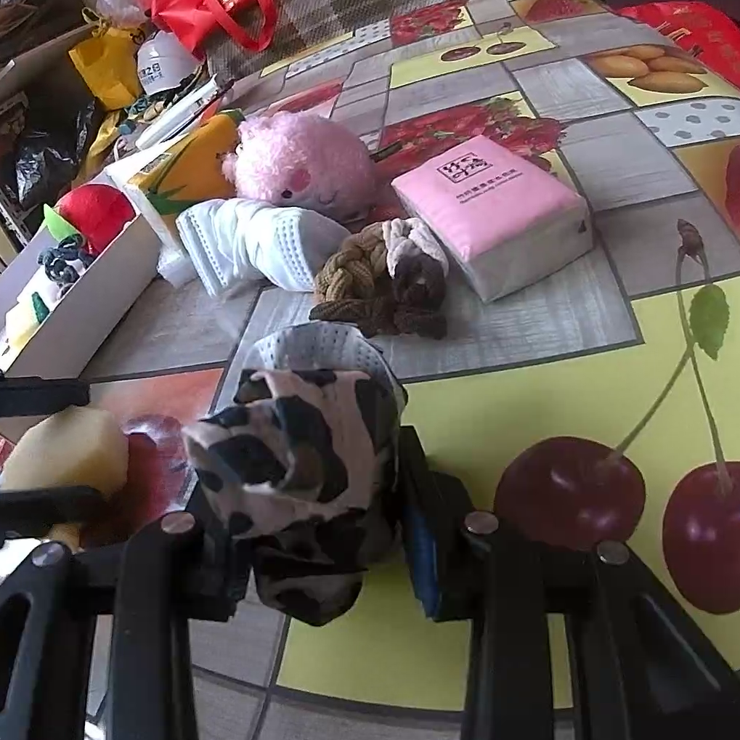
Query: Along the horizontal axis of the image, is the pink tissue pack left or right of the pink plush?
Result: right
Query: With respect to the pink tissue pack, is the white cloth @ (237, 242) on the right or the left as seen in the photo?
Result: left
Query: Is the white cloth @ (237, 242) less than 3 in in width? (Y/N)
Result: Y
